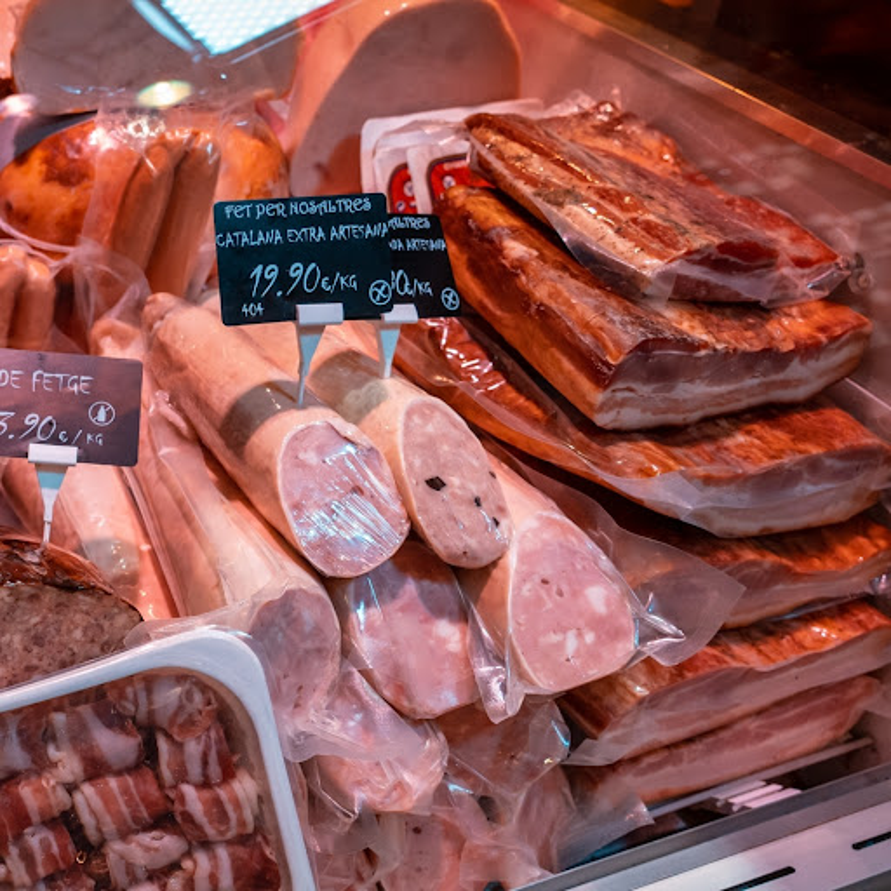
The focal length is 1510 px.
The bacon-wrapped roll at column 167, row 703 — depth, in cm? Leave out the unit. 64.8
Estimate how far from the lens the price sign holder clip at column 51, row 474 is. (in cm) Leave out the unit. 70.3
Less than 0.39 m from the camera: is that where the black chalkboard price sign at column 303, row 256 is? No
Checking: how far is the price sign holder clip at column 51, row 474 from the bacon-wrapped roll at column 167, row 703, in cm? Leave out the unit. 12.9
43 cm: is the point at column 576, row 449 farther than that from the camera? Yes
